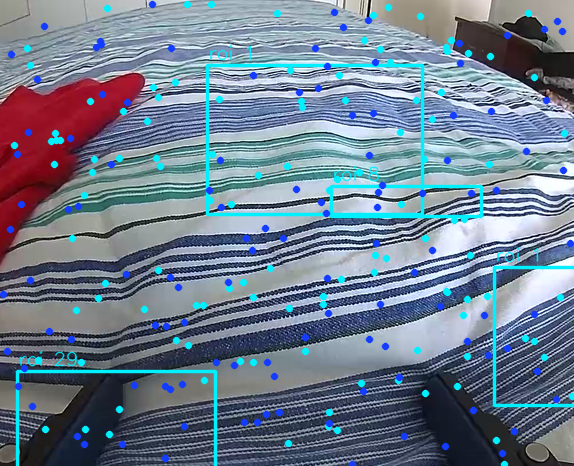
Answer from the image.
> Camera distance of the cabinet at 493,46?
1287 mm
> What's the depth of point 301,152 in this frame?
175 mm
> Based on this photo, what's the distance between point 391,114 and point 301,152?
94 mm
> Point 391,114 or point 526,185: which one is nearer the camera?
point 526,185
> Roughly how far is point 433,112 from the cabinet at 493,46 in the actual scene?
1566 mm
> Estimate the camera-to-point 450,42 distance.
2537 mm
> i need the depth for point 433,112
245 mm
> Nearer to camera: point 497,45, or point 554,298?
point 554,298
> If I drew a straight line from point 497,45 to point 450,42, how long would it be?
1565 mm
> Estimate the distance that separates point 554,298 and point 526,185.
86 mm
